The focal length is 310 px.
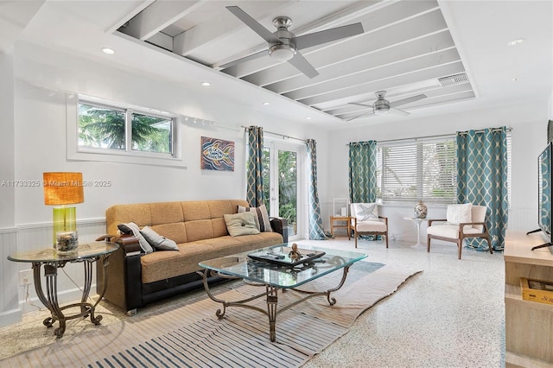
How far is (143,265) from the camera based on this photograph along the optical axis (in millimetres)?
2809

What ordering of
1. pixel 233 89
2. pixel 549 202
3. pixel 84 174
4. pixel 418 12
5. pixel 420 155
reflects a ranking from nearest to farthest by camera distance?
pixel 549 202
pixel 418 12
pixel 84 174
pixel 233 89
pixel 420 155

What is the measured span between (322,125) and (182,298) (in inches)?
191

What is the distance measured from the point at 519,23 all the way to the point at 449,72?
4.37ft

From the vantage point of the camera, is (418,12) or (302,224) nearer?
(418,12)

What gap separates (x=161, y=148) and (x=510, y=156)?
18.6 ft

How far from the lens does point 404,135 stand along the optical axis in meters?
6.33

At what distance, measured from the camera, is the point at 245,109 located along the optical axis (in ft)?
17.0

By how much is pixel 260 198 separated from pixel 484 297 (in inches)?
127

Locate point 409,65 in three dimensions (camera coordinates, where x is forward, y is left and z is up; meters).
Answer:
(3.74, -1.63, 1.46)

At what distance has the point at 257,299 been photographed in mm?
3074

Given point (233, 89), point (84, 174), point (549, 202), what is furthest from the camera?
point (233, 89)

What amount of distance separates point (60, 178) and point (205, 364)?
1.84 meters

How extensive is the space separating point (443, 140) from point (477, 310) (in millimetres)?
3964

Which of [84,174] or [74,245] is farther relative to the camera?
[84,174]

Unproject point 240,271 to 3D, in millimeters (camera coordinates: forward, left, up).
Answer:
(2471, 290, -709)

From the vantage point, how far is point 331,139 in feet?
24.1

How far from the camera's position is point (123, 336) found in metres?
2.36

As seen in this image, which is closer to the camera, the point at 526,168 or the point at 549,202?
the point at 549,202

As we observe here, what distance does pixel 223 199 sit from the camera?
4.80 m

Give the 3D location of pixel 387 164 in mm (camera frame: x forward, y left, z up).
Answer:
(6602, -2398, 420)

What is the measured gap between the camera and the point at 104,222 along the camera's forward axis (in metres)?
3.39

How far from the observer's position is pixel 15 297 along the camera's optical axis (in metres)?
2.64
